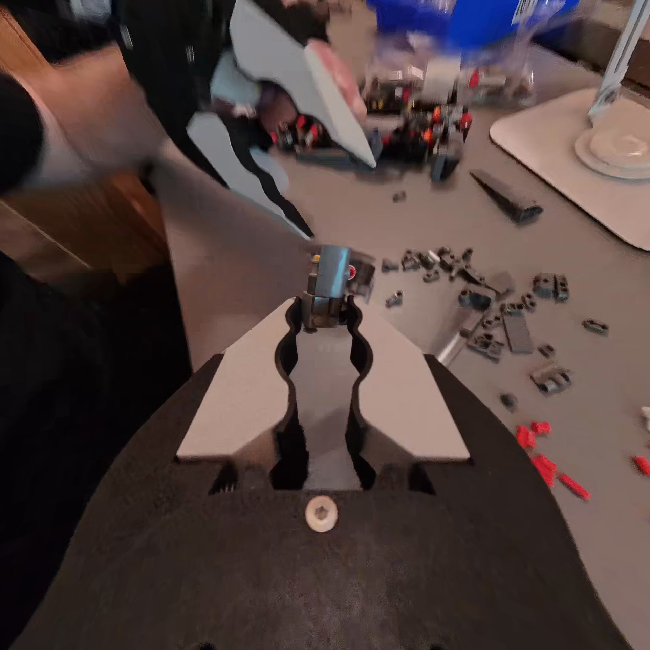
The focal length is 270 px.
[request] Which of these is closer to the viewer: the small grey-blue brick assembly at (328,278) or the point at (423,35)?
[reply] I'd say the small grey-blue brick assembly at (328,278).
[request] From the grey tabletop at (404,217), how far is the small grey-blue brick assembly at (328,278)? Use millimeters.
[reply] roughly 194 millimeters
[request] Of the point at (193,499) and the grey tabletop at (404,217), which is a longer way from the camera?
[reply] The farther one is the grey tabletop at (404,217).
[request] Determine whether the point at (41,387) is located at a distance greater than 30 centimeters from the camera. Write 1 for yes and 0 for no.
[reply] 0
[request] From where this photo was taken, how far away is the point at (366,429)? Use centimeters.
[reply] 7.0 centimeters or so.
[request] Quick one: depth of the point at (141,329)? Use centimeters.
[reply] The camera is 31.8 centimeters from the point at (141,329).
